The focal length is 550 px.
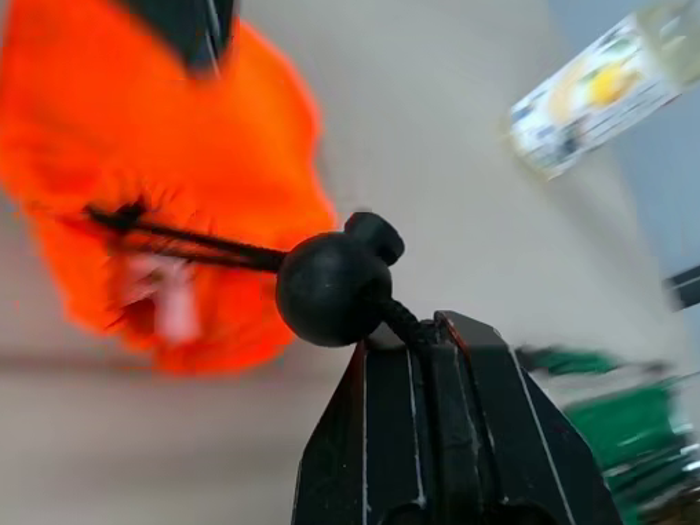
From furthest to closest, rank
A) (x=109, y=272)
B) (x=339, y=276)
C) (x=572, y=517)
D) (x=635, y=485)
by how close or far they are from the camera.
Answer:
(x=635, y=485), (x=109, y=272), (x=339, y=276), (x=572, y=517)

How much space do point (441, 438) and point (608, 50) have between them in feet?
1.282

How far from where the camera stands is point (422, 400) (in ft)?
0.236

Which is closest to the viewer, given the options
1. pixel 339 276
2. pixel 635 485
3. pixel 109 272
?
pixel 339 276

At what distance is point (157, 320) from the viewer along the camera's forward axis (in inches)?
7.02

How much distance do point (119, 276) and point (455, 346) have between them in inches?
5.05

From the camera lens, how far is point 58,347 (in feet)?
0.596

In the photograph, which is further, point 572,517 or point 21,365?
point 21,365

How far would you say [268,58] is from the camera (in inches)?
11.19

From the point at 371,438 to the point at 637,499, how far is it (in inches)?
13.06

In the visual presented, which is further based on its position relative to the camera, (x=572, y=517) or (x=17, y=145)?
(x=17, y=145)

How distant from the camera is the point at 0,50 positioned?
21.4cm

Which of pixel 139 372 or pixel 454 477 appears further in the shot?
pixel 139 372

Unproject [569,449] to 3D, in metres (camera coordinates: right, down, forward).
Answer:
(0.026, 0.022, 0.063)

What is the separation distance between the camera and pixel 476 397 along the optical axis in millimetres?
69

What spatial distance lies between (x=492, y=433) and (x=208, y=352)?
14.2 cm

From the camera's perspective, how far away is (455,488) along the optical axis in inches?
2.33

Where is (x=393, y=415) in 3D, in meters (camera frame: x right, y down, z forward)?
(0.005, 0.019, 0.066)

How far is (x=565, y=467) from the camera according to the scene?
6.0cm

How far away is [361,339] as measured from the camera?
0.084 m

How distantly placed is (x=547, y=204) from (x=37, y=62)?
375 mm

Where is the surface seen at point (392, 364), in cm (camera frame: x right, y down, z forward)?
(0.6, 1.4, 7.6)

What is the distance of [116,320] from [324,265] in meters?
0.122
